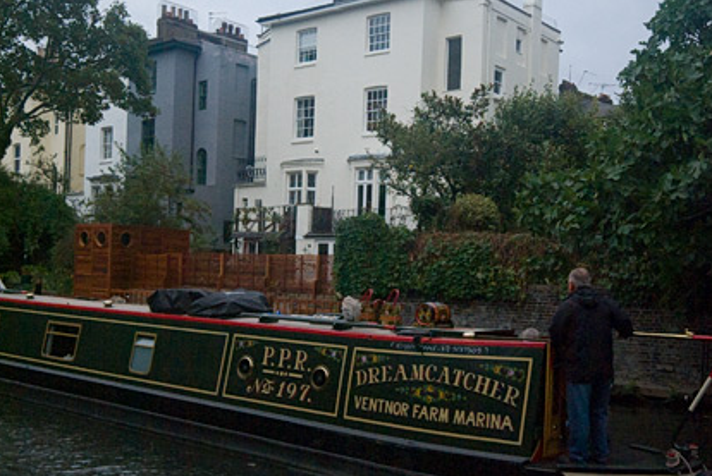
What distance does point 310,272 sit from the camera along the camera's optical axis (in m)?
22.6

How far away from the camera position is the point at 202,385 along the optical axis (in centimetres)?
1072

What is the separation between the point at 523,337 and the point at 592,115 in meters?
15.4

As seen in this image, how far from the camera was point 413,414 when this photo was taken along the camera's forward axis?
8.55 m

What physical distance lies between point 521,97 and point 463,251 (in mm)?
5741

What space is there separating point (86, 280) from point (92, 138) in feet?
54.9

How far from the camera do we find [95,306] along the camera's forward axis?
12.8m

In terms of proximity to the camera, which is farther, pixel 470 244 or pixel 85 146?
pixel 85 146

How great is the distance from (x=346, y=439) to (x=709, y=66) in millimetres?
7036

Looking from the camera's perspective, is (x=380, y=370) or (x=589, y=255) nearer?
(x=380, y=370)

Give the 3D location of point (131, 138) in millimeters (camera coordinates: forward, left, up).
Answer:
(37295, 9566, 4227)

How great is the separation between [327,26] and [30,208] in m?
12.2

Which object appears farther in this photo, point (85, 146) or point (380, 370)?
point (85, 146)

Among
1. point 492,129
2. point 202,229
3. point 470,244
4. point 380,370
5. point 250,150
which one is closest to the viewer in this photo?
point 380,370

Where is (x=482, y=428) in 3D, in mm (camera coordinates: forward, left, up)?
(8012, -1176, -1777)

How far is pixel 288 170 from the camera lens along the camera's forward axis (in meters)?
31.4

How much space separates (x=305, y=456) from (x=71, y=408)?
451 cm

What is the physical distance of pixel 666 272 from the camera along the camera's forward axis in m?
12.8

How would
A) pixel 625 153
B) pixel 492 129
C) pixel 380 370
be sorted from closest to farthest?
pixel 380 370, pixel 625 153, pixel 492 129

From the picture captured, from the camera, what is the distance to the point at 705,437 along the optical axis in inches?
486

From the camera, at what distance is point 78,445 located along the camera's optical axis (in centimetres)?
1041

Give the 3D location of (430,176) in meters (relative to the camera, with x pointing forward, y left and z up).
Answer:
(22.42, -1.91, 1.57)

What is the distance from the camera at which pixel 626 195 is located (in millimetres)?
11792
